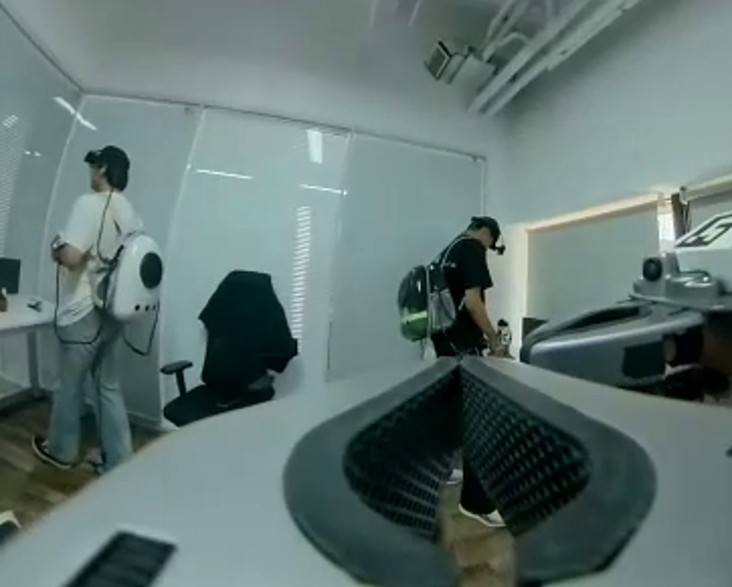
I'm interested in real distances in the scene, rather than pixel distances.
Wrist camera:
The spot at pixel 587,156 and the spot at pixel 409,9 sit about 7.0ft from each other.
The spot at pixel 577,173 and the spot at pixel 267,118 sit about 7.3ft from each other.
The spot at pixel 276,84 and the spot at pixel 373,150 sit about 3.0ft from each other.
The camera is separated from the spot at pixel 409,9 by 6.6ft.
